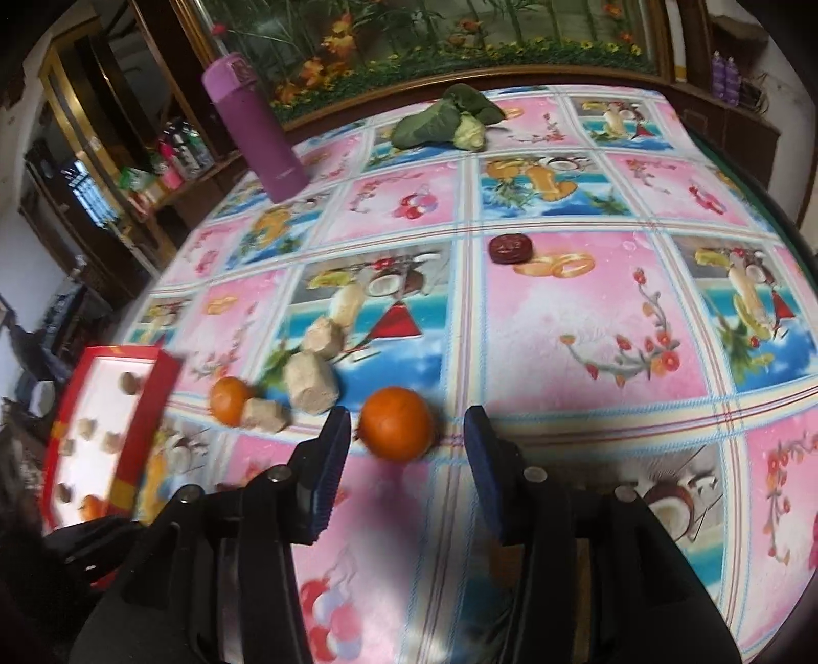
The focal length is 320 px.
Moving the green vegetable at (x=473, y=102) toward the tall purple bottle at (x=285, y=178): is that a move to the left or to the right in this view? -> left
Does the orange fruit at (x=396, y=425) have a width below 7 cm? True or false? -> true
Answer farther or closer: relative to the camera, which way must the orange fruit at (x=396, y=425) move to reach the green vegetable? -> farther
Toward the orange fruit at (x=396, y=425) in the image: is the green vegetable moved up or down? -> down
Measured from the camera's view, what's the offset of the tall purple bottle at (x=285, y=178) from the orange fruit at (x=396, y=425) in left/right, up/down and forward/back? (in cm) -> left by 15.4 cm, up by 24.2 cm, forward by 23.8 cm
